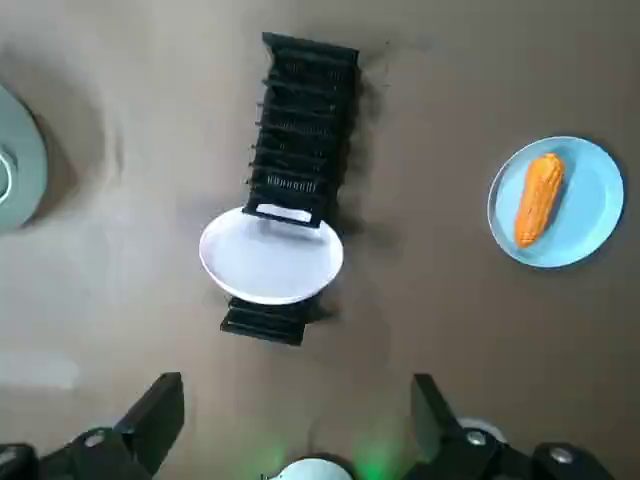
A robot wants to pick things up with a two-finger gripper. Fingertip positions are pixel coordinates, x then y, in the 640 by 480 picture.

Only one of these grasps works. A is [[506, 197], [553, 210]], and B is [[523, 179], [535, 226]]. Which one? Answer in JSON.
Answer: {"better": "A", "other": "too_narrow"}

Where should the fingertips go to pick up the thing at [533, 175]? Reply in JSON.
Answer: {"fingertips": [[503, 192], [560, 203]]}

